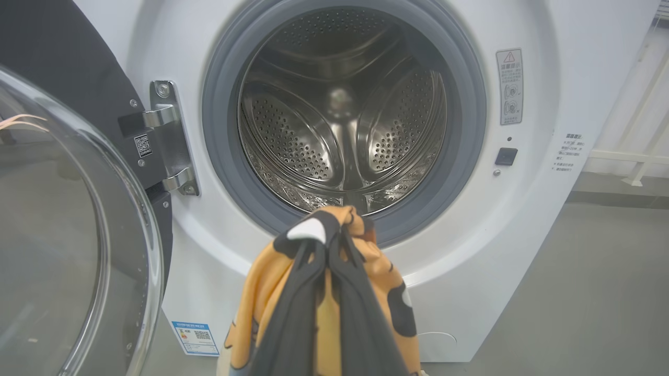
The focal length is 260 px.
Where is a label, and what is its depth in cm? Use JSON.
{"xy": [509, 58], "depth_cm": 26.0}
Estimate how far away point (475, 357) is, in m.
0.513
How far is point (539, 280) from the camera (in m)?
0.692
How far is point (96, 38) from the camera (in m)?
0.194
